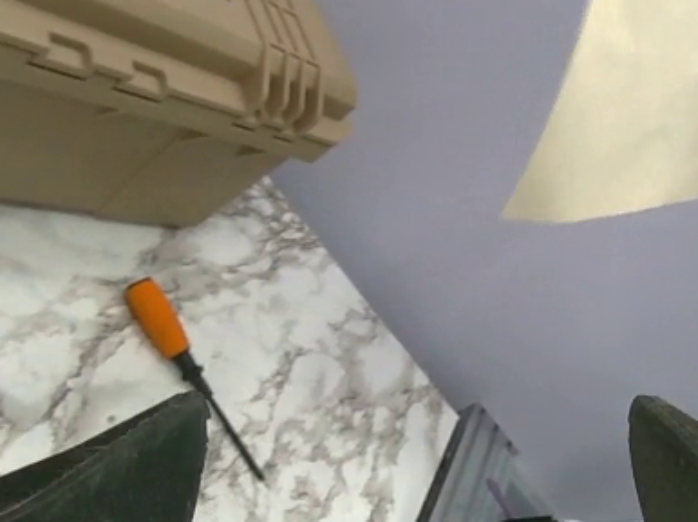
- aligned with the kraft-brown paper envelope within 4 centimeters? Answer yes or no.
- no
- tcp to the kraft-brown paper envelope along the approach axis, how far
(Unit: cm)
- 10.3 centimeters
